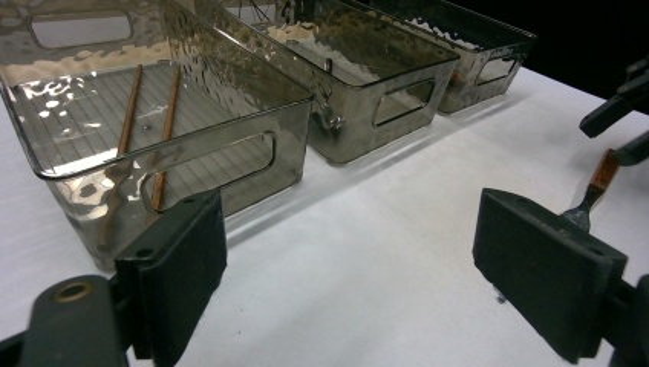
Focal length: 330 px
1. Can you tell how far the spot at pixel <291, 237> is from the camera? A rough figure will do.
Approximately 23 cm.
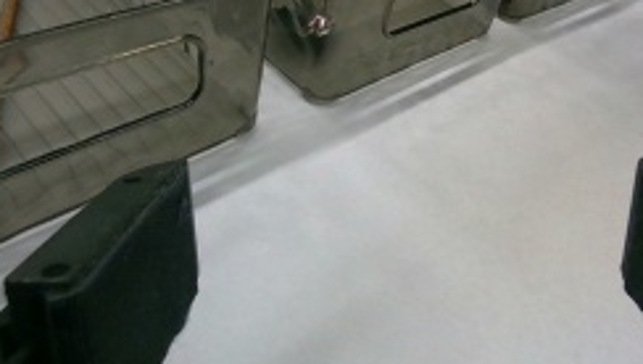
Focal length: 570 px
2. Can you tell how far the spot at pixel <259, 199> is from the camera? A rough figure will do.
Approximately 24 cm.
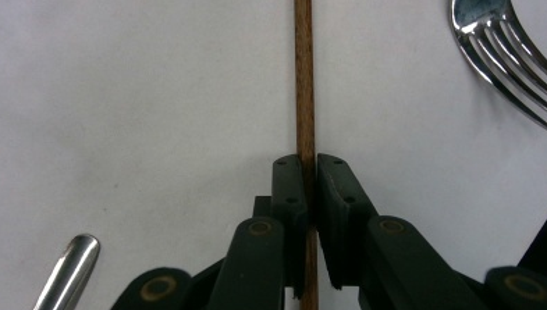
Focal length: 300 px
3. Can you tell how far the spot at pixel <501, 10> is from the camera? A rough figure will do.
Approximately 11 cm.
